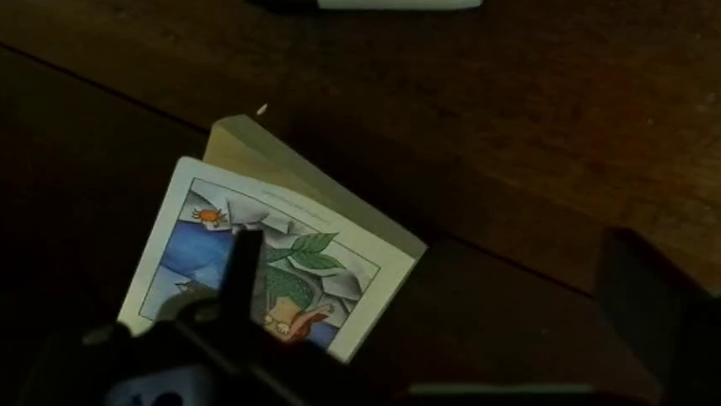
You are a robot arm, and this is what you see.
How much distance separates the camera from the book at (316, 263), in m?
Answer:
0.334
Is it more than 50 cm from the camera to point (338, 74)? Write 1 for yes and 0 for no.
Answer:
0
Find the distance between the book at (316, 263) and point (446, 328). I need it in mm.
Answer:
104
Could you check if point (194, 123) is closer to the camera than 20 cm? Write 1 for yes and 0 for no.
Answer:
0
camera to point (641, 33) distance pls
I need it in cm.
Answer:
30.7
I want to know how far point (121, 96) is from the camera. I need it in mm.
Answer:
447
